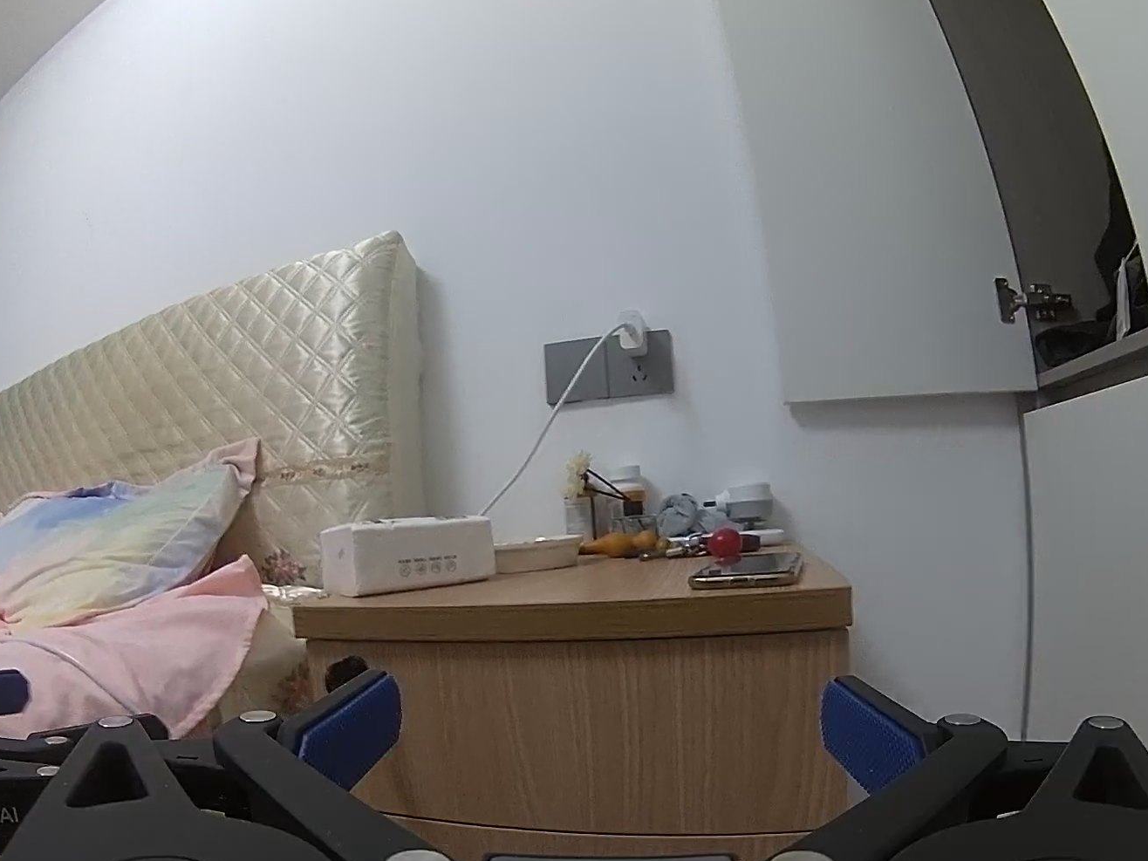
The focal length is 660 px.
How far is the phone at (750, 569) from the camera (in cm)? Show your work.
Real span ≈ 7.4 cm
Edges: (694, 572), (802, 568)
Apparent span = √((802 - 694)² + (572 - 568)²) = 108 px
Depth = focal length × real span / apparent span = 660 × 7.4 / 108 = 45.2 cm
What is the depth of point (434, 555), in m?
0.54
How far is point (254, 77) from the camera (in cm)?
98.0
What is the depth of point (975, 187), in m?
0.72
